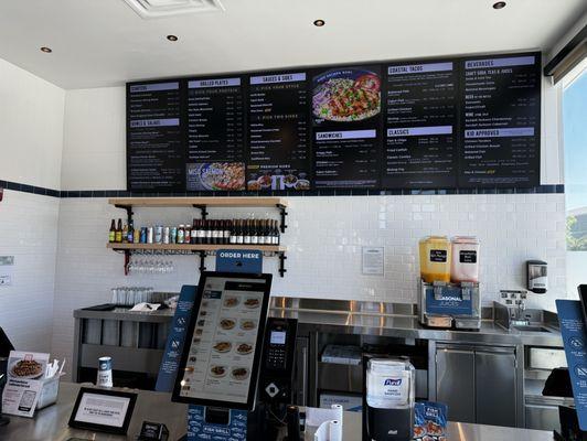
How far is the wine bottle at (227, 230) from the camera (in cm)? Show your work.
Endpoints: (227, 219), (226, 244)
Real size: about 22.9 cm
Apparent size = sqrt((227 - 226)^2 + (244 - 219)^2) = 25 px
Focal length: about 410 px
Depth = focal length * real size / apparent size = 410 * 22.9 / 25 = 375.6 cm
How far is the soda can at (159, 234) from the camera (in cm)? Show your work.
Endpoints: (158, 225), (158, 243)
Real size: about 17.4 cm
Apparent size = 243 - 225 = 18 px
Depth = focal length * real size / apparent size = 410 * 17.4 / 18 = 396.3 cm
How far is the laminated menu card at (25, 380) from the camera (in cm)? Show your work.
Endpoints: (29, 351), (18, 416)
Real size: about 23.0 cm
Apparent size = sqrt((29 - 18)^2 + (416 - 351)^2) = 66 px
Depth = focal length * real size / apparent size = 410 * 23.0 / 66 = 142.9 cm
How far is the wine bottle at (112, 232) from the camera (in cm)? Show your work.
Endpoints: (112, 218), (111, 242)
Real size: about 23.2 cm
Apparent size = sqrt((112 - 111)^2 + (242 - 218)^2) = 24 px
Depth = focal length * real size / apparent size = 410 * 23.2 / 24 = 396.3 cm
